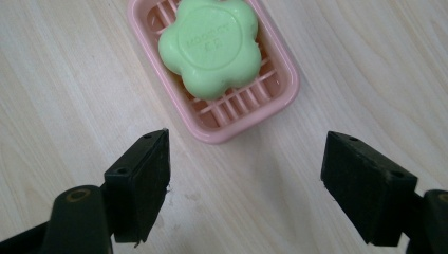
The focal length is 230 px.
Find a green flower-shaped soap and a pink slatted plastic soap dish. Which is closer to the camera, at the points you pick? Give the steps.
Green flower-shaped soap: at (209, 50), depth ≈ 13.6 cm
Pink slatted plastic soap dish: at (217, 119), depth ≈ 17.3 cm
Comparison: 13.6 < 17.3
Closer: green flower-shaped soap
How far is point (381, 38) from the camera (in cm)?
18.1
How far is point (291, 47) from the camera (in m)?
0.18
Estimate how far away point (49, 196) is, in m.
0.19
